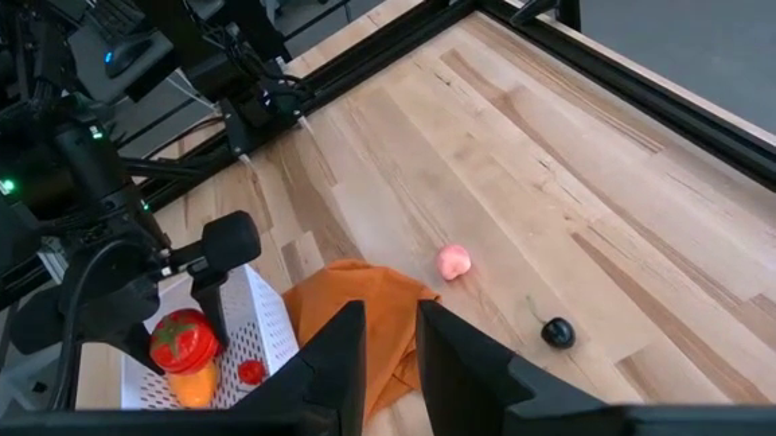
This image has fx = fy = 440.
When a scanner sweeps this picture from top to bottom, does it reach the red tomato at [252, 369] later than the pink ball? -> yes
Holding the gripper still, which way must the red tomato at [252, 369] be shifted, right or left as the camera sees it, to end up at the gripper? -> right
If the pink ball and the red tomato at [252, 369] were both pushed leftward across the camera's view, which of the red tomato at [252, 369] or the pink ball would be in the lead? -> the red tomato
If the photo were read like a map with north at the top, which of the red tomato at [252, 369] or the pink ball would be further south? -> the red tomato
